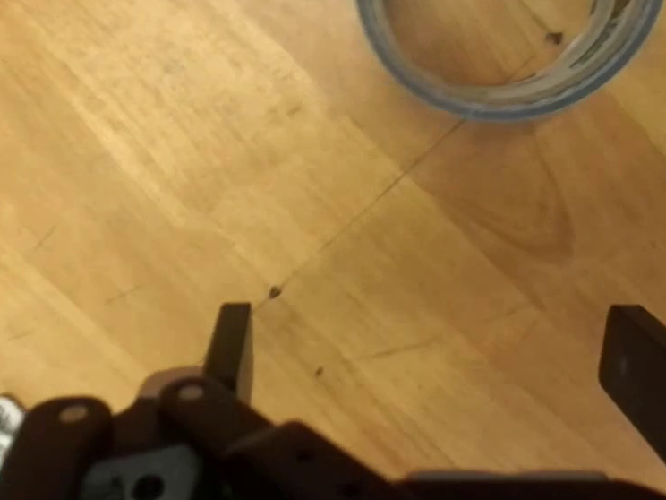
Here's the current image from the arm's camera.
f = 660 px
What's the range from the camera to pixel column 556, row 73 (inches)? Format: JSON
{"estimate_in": 8.9}
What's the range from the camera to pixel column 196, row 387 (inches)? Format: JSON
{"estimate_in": 4.5}
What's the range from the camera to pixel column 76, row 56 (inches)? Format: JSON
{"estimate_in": 10.5}
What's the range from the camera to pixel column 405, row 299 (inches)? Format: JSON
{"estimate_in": 11.2}
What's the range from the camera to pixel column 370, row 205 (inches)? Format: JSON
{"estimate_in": 10.8}
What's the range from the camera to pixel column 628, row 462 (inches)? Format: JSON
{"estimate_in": 11.7}
